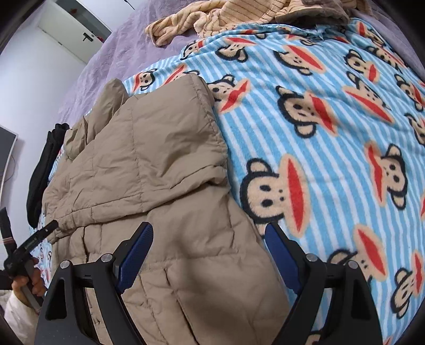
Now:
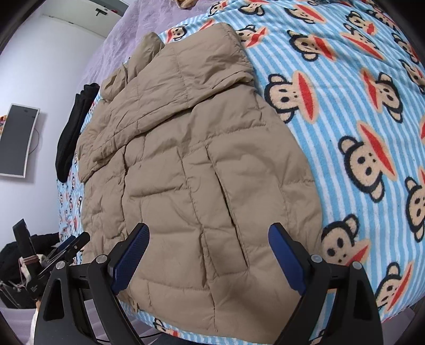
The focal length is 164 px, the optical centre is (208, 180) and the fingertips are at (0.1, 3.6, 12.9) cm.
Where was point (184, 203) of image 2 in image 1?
[147, 321]
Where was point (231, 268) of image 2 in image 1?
out of view
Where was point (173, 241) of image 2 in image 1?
out of view
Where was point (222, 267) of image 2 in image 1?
out of view
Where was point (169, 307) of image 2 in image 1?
out of view
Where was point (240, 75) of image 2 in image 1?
[208, 173]
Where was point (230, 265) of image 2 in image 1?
out of view
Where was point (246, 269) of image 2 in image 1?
out of view
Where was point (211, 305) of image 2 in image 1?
out of view
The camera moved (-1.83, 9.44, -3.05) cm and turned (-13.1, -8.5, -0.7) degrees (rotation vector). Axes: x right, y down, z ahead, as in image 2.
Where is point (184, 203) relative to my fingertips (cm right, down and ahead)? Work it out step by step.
In image 1: (147, 321)
Lens distortion: too large to triangulate
Depth by eye: about 19.3 cm
Right of the camera = (x - centre x) * depth / focal length = (184 - 208) * 19.3 / 164 = -2.8 cm
Down from the camera = (y - centre y) * depth / focal length = (203 - 180) * 19.3 / 164 = 2.7 cm
From the fingertips = (right, down, depth) - fingertips = (-2.8, 2.7, 19.3) - (0.1, 3.6, 12.9) = (-2.9, -0.9, 6.4) cm
If I closed now, would that point be between the fingertips? no
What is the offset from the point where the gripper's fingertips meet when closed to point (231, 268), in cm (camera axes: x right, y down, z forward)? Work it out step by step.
In image 1: out of view, so can't triangulate
Depth by eye: about 15.0 cm
Right of the camera: about 2.3 cm
Down from the camera: about 9.1 cm
From the fingertips = (right, down, depth) - fingertips = (2.3, 9.1, 15.0) - (0.1, 3.6, 12.9) = (2.2, 5.5, 2.1) cm
If I closed now, would that point be between the fingertips? no
